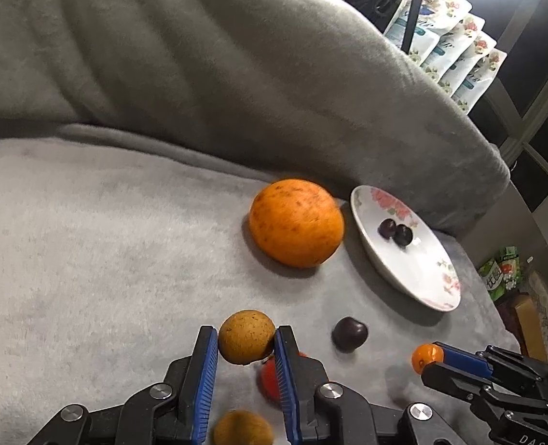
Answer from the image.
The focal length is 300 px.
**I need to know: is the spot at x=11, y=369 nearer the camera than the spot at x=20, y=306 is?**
Yes.

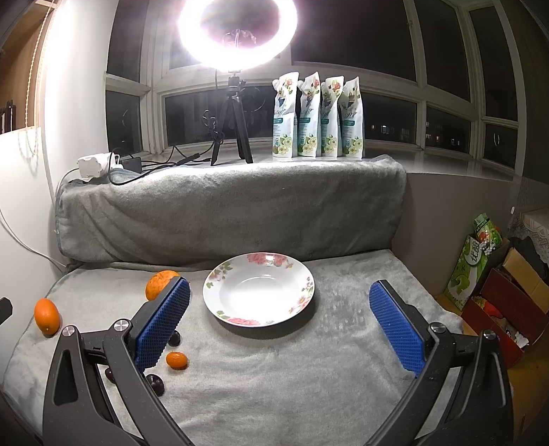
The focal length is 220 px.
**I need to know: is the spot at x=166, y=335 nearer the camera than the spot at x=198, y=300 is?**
Yes.

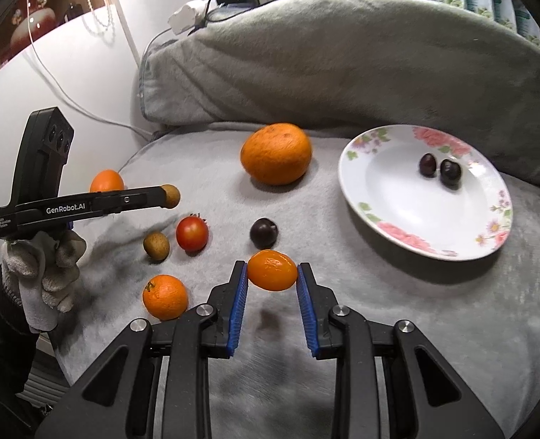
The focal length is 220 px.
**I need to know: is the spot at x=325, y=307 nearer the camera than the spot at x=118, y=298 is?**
Yes.

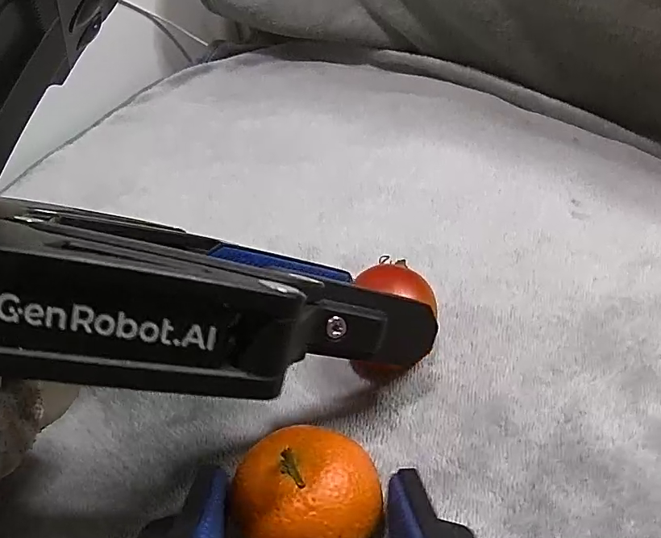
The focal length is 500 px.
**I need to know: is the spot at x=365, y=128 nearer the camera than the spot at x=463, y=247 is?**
No.

